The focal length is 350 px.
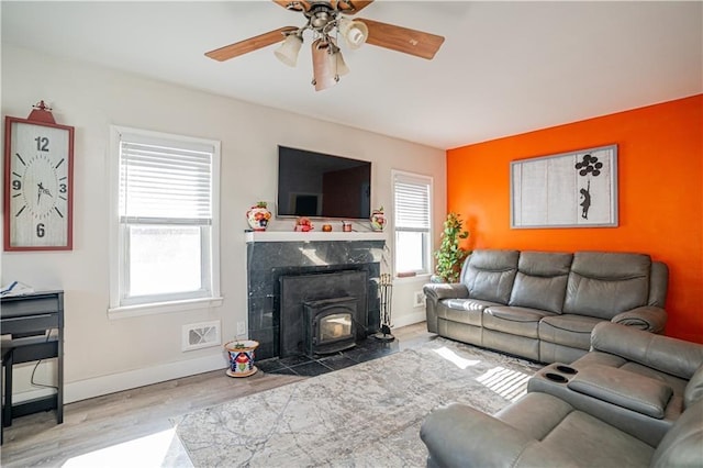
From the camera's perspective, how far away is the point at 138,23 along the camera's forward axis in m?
2.24

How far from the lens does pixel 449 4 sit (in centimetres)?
206

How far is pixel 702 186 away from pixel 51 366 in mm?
5889

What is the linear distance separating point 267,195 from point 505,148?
335 centimetres

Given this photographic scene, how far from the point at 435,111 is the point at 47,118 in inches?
137

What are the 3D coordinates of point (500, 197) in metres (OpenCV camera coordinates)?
(2.10, -0.52, 4.91)

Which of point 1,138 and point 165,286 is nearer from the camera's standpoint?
point 1,138

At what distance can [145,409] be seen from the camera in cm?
258

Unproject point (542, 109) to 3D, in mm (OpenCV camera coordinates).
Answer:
(2081, -1361, 3795)

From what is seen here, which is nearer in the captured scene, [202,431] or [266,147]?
[202,431]

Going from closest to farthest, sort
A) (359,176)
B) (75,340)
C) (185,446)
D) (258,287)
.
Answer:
(185,446)
(75,340)
(258,287)
(359,176)

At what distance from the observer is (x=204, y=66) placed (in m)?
2.81

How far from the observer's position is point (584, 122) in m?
4.12

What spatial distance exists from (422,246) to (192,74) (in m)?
3.79

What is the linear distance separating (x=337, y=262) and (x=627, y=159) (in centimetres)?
342

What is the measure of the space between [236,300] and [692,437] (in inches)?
130

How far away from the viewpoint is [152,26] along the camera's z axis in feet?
7.47

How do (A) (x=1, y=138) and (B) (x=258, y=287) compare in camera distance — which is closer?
(A) (x=1, y=138)

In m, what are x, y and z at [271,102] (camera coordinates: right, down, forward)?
(-0.83, -1.36, 3.60)

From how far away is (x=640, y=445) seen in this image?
1.43 m

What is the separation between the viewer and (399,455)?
6.64 feet

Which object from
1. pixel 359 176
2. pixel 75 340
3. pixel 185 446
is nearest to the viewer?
pixel 185 446

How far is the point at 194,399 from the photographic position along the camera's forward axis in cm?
274
